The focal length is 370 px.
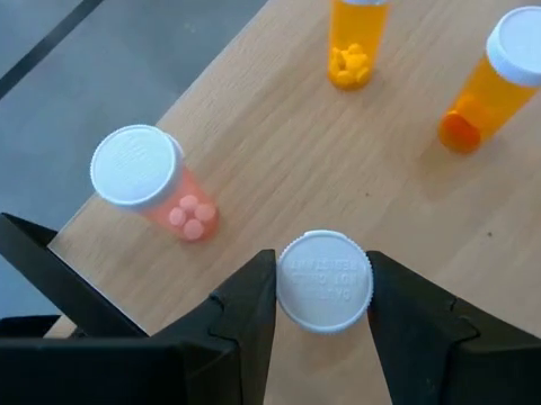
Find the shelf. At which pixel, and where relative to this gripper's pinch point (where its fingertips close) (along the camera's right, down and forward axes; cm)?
[415,169], offset (4.7, -3.5, 4.8)

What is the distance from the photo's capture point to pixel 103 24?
1374mm

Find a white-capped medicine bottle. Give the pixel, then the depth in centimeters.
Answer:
(322, 279), 9.1 centimeters

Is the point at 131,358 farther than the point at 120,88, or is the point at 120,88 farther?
the point at 120,88

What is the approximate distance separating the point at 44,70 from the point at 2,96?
16.5 centimetres

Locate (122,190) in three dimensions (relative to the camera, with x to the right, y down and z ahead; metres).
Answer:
(-0.042, -0.003, 0.108)

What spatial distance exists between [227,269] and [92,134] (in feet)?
4.129

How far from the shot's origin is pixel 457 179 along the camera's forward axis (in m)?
0.153

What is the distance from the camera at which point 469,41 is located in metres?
0.176

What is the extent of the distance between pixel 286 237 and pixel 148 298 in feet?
0.211

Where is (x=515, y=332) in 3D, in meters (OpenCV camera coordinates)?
(0.042, 0.022, 0.059)

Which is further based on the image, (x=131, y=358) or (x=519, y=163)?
(x=519, y=163)

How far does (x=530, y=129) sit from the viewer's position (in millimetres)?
159

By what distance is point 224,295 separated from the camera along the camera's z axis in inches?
2.97

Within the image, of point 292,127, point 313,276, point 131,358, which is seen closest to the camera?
point 131,358

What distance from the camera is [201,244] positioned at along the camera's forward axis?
163 mm

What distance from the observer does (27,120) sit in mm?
1286

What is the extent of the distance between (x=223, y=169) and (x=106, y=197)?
0.229 ft

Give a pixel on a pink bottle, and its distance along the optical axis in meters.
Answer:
(144, 179), 0.108 meters

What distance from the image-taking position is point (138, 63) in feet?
4.313
